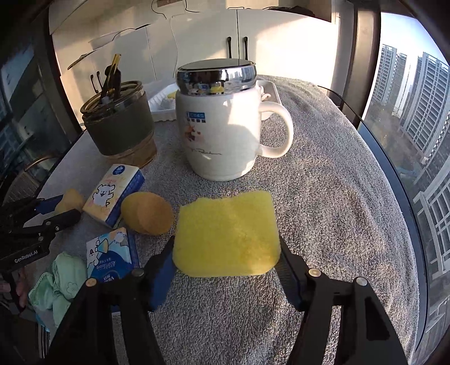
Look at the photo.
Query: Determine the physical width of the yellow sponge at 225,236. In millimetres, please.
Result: Approx. 64 millimeters
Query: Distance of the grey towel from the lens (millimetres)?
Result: Approx. 153 millimeters
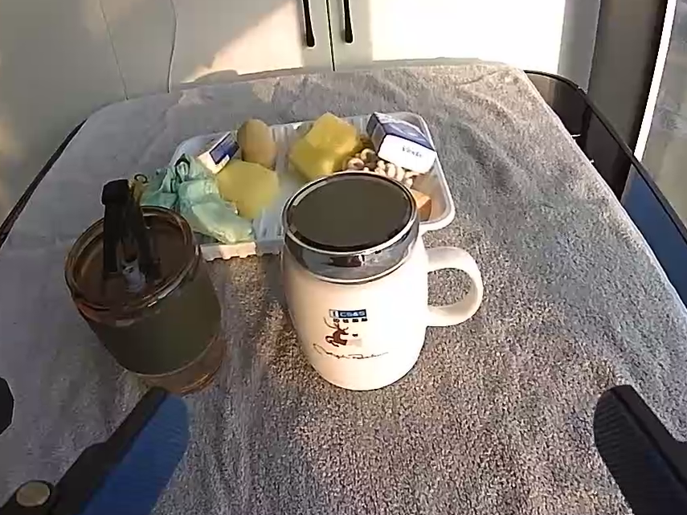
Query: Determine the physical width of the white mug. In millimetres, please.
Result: Approx. 122 millimeters
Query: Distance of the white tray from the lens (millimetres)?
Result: Approx. 447 millimeters
